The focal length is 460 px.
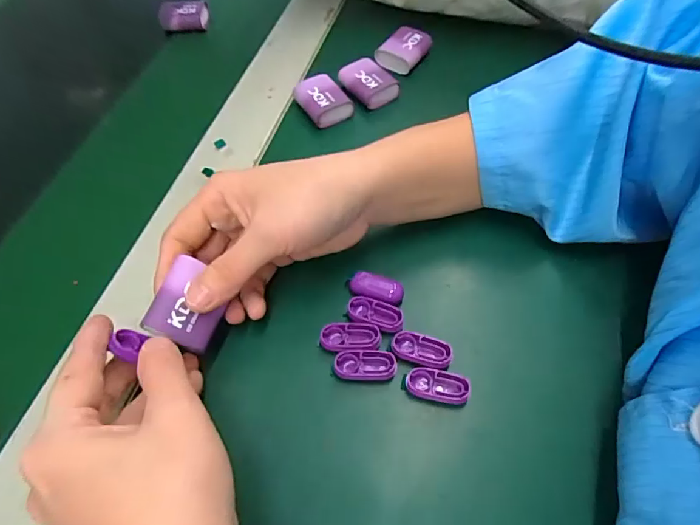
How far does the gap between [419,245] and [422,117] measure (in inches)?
5.80

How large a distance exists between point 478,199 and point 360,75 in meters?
0.161

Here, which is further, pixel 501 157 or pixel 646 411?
pixel 501 157

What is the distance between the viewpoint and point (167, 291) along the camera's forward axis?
0.773ft

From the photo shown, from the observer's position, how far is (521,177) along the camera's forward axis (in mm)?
262

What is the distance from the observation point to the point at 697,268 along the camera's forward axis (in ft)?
0.669

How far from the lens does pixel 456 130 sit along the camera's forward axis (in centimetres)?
27.1

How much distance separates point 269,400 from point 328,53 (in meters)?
0.346

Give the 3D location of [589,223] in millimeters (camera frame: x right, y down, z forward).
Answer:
(144, -23, 268)

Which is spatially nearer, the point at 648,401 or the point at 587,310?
the point at 648,401

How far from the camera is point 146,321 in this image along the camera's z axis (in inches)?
9.03

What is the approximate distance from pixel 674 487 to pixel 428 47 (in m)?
0.373

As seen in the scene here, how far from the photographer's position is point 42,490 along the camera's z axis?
0.541 feet

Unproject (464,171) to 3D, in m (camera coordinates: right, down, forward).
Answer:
(0.067, -0.052, 0.265)

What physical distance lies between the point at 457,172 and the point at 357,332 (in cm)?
10.9

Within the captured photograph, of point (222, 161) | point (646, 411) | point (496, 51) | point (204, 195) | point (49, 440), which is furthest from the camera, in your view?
point (496, 51)

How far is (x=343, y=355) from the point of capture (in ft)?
0.835

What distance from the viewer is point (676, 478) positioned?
0.162 meters

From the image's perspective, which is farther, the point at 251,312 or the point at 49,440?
the point at 251,312

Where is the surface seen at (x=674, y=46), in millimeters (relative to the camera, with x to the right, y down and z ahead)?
(162, -107, 225)

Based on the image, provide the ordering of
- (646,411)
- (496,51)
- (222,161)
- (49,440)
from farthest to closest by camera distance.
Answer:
(496,51)
(222,161)
(646,411)
(49,440)

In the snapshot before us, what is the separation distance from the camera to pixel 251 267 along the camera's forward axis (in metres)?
0.232
